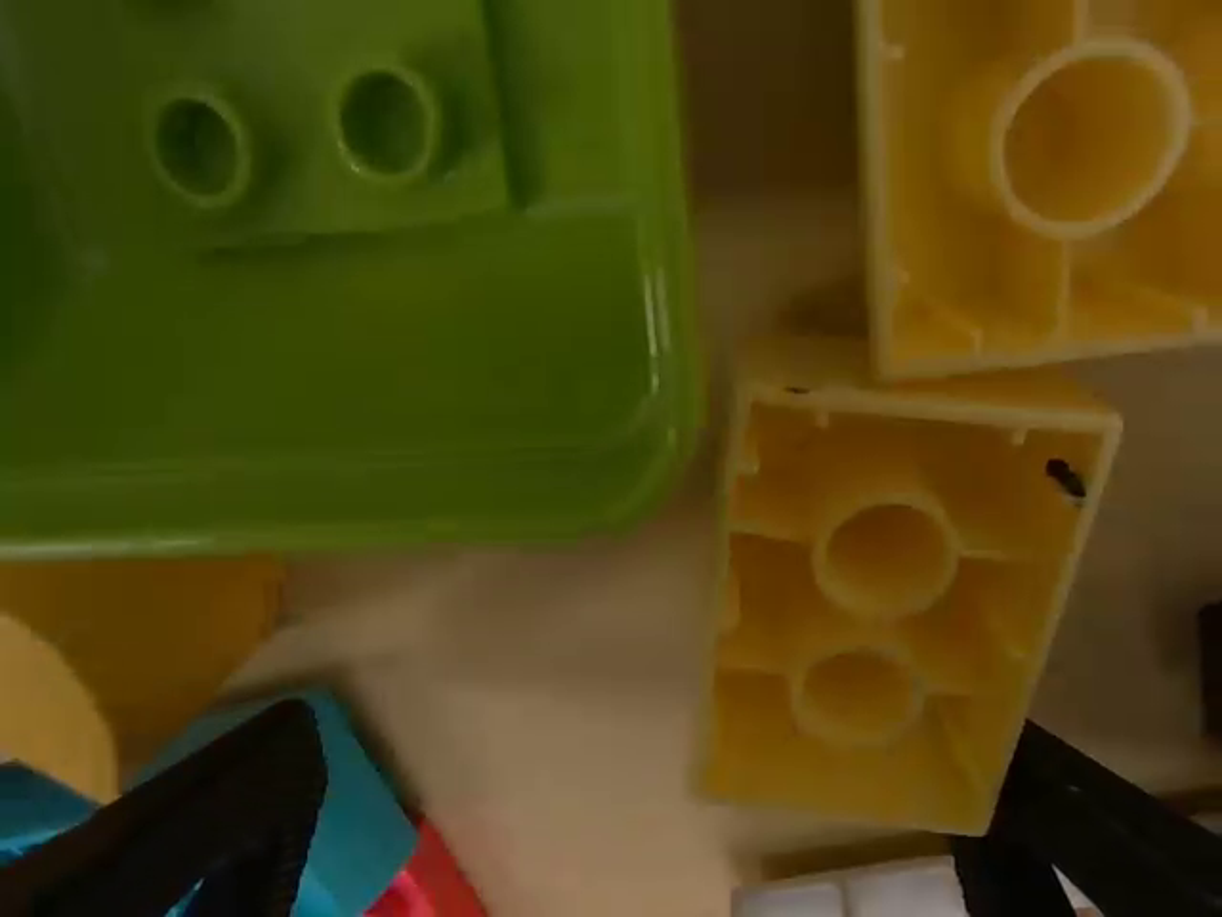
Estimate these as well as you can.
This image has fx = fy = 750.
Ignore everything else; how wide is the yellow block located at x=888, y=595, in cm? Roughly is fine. 3 centimeters
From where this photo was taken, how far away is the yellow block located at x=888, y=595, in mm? 69 millimeters
